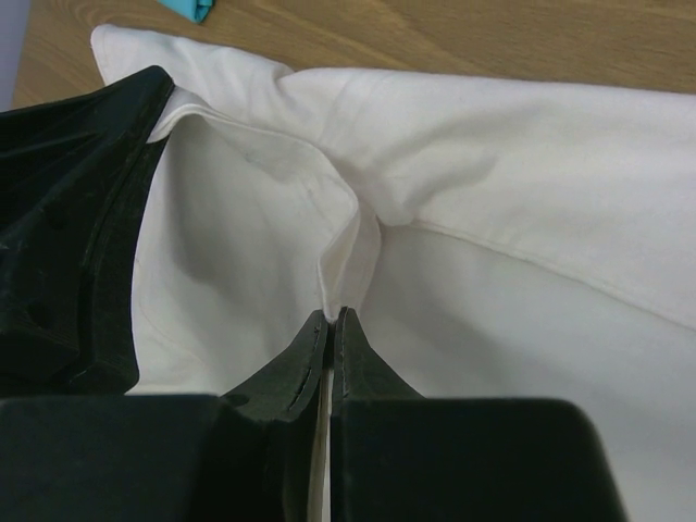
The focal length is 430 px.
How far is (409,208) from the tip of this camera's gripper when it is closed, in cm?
6.6

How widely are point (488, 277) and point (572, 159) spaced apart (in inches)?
2.14

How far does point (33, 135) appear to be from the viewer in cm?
15.8

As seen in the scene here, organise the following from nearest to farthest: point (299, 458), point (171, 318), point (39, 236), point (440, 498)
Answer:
point (440, 498) → point (299, 458) → point (39, 236) → point (171, 318)

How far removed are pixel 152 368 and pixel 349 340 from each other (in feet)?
0.669

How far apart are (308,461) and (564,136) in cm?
15.4

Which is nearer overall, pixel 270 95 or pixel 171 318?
pixel 270 95

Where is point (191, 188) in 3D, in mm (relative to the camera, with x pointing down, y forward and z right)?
(-38, 217, -80)

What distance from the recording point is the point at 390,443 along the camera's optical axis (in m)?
0.032

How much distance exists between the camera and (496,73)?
17.7 cm

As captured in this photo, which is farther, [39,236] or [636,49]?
[636,49]

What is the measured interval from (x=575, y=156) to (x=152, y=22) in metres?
0.299

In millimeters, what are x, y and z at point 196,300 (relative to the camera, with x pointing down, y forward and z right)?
(21, 243, -87)

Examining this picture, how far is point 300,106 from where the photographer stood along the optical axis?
21.2cm

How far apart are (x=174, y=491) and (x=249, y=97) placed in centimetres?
23.0

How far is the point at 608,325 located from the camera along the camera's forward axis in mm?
153

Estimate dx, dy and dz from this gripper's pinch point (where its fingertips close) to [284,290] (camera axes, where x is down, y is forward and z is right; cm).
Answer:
(-0.6, 6.8, -2.8)

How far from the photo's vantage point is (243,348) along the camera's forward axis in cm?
23.4

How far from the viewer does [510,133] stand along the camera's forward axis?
0.560 feet

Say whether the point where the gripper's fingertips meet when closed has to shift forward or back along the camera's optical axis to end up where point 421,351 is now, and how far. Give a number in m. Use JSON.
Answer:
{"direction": "forward", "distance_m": 0.041}

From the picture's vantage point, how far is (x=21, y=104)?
424 mm

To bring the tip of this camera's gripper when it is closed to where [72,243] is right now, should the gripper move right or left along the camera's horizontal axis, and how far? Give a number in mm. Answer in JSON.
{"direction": "left", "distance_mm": 79}

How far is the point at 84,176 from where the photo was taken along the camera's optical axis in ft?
0.442

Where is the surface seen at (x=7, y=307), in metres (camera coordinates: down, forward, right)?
(0.010, 0.100, -0.081)

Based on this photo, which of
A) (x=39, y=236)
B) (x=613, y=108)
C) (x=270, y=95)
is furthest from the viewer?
(x=270, y=95)

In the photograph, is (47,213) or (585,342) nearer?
(47,213)

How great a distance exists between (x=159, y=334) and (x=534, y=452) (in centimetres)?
26.4
